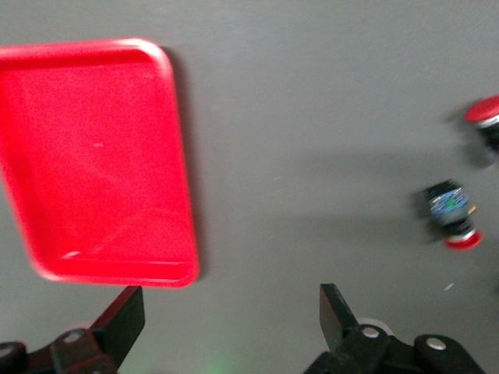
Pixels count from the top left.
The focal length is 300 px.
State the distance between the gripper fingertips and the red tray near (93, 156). 34.1cm
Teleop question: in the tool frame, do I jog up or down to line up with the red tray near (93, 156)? up
